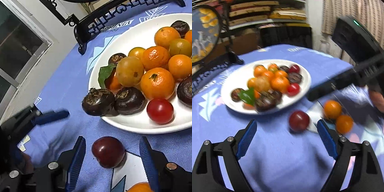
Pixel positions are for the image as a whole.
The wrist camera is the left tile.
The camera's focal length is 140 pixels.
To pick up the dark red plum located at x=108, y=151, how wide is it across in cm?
3.6

